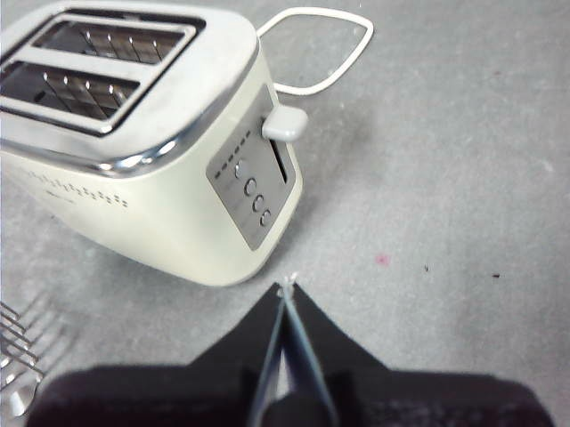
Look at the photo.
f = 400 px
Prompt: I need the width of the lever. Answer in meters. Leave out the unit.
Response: 0.028

